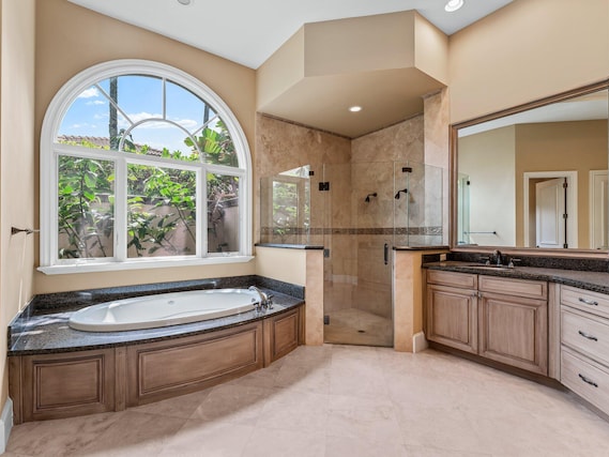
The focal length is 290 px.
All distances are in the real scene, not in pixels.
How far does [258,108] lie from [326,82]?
3.44ft

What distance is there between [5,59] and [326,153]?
11.3 feet

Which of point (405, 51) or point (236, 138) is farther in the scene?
point (236, 138)

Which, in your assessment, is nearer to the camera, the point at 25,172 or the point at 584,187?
the point at 25,172

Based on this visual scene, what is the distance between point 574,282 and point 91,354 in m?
3.12

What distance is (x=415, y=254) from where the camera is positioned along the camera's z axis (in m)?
2.94

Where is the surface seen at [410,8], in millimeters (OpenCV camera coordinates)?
(929, -1948, 2651)

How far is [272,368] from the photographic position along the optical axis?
2425 mm

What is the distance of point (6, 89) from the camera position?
155cm

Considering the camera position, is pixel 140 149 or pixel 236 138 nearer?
pixel 140 149

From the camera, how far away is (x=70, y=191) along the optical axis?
99.8 inches

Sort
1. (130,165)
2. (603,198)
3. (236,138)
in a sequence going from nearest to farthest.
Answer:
(603,198) < (130,165) < (236,138)

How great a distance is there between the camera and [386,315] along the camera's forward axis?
3358 mm

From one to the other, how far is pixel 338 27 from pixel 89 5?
7.40 ft

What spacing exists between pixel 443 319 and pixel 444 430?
48.7 inches

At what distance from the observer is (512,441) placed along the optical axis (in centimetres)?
166

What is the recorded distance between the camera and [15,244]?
5.77 ft

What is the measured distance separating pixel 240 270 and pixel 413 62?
2.77 m

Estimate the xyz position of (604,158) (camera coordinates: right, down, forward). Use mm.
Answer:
(2319, -541, 2407)

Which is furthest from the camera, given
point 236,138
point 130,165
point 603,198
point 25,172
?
point 236,138

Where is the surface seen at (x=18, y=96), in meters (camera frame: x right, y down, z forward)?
(-1.86, -0.86, 1.82)

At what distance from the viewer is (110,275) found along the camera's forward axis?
8.73 ft

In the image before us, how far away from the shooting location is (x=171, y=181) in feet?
10.3
